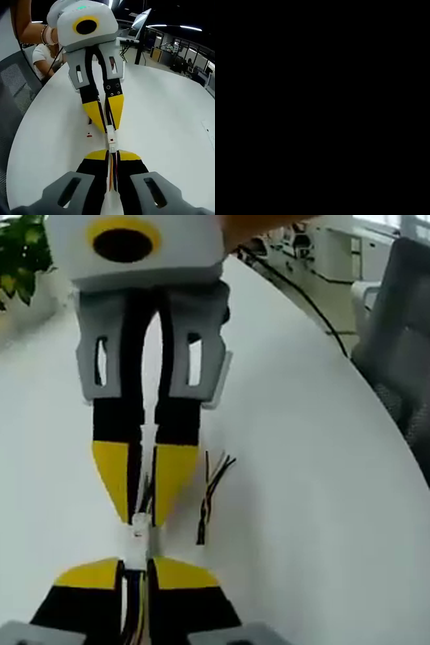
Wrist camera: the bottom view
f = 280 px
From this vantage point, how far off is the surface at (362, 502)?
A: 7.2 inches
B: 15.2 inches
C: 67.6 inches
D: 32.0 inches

A

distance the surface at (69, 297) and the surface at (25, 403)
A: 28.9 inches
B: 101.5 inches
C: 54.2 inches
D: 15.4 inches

D

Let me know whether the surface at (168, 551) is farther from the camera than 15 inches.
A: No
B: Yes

A

